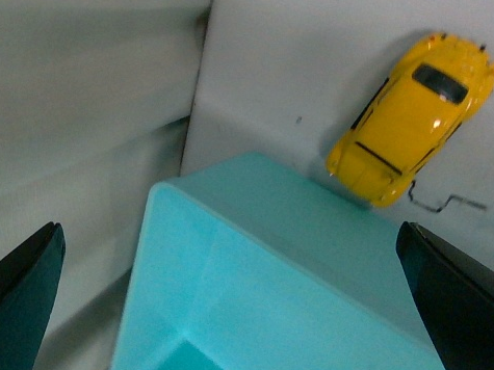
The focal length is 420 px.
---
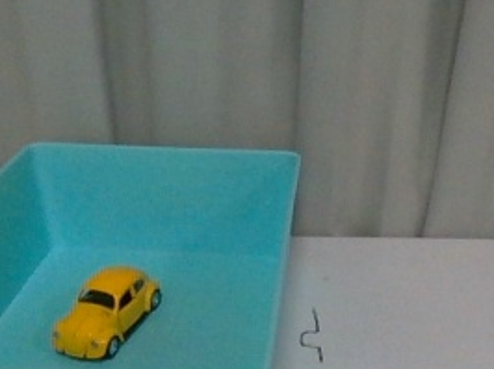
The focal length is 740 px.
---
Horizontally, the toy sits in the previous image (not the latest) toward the right.
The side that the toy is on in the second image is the left.
